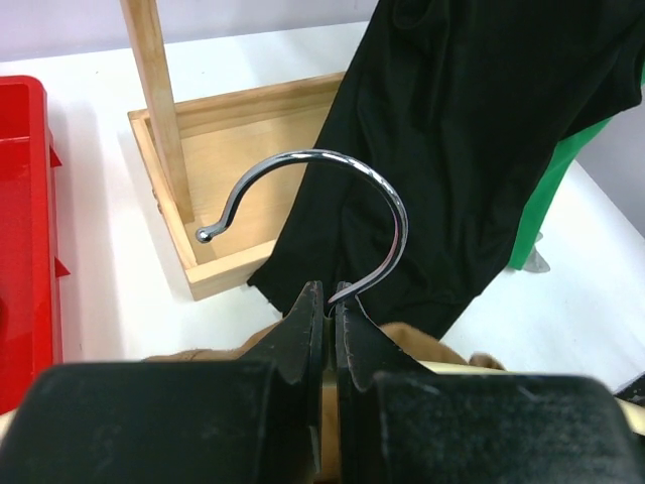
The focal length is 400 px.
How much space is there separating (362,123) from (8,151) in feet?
1.38

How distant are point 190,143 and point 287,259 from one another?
0.727 feet

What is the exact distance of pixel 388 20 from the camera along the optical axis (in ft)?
1.27

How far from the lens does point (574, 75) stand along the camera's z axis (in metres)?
0.36

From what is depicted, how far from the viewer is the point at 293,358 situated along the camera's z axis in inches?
3.15

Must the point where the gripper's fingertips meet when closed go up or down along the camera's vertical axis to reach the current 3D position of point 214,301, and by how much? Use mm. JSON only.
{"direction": "down", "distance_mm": 45}

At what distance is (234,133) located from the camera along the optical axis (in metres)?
0.54

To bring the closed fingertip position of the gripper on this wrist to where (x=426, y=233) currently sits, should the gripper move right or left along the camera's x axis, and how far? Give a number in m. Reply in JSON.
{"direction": "right", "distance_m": 0.117}

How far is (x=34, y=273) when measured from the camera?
32.9 cm

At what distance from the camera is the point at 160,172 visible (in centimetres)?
43.0

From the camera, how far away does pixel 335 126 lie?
0.44 m

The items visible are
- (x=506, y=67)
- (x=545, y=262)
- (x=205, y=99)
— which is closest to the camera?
(x=506, y=67)

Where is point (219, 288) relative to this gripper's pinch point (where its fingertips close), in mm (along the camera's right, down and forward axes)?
(-117, 30, 272)

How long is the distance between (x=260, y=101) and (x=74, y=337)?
1.163 ft

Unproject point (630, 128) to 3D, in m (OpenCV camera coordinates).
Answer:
(0.465, -0.175, 0.598)

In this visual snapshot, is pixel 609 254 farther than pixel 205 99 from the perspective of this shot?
Yes

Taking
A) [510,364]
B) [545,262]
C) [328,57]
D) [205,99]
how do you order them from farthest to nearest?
[328,57]
[545,262]
[205,99]
[510,364]

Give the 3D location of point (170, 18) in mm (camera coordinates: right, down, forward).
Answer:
(-236, -336, 585)

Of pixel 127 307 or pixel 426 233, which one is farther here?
pixel 426 233

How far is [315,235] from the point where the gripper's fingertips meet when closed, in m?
0.28

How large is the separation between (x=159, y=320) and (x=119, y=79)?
367 mm

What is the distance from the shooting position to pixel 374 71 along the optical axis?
1.359ft

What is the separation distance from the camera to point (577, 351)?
0.48 metres

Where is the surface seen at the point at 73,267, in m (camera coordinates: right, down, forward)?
(-0.271, 0.027, 0.414)

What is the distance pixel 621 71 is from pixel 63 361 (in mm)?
580

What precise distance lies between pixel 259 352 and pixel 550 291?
531 millimetres

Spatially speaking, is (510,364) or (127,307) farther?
(510,364)
